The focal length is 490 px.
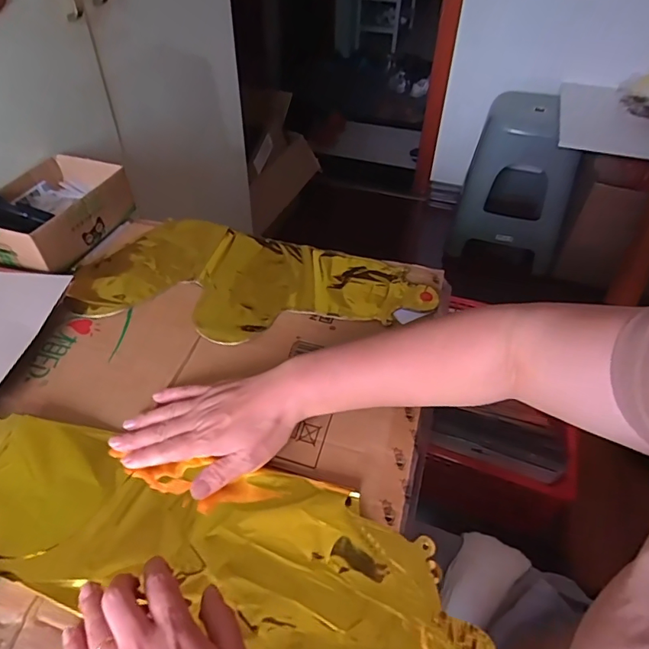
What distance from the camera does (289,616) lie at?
0.355m

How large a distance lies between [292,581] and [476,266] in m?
1.990

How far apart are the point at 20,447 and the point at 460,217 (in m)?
1.927

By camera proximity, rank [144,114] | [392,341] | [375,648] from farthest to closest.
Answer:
[144,114] > [392,341] > [375,648]

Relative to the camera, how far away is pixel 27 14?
64.6 cm

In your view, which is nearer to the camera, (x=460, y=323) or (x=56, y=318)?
(x=460, y=323)

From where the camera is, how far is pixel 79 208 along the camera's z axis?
2.001 ft

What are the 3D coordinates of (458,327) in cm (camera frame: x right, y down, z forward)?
(10.9, 0.2, 41.3)

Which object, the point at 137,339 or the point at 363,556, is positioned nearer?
the point at 363,556

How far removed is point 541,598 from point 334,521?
228 mm

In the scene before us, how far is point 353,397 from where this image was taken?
42.5cm

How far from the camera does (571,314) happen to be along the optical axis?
379 mm

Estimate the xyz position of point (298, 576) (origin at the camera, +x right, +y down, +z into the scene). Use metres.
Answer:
(-0.020, 0.190, 0.374)

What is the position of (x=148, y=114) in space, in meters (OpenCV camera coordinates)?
(-0.432, -0.512, 1.165)

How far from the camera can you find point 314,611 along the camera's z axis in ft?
1.179

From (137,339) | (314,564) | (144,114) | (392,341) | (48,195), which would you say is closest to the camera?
(314,564)

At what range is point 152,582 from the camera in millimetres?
329

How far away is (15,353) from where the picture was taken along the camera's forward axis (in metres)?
0.488

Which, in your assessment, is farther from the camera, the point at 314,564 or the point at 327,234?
the point at 327,234

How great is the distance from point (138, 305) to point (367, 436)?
12.26 inches

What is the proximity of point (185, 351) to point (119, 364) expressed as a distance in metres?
0.071

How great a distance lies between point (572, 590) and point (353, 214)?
171.5 cm

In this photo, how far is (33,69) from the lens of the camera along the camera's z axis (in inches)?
27.56
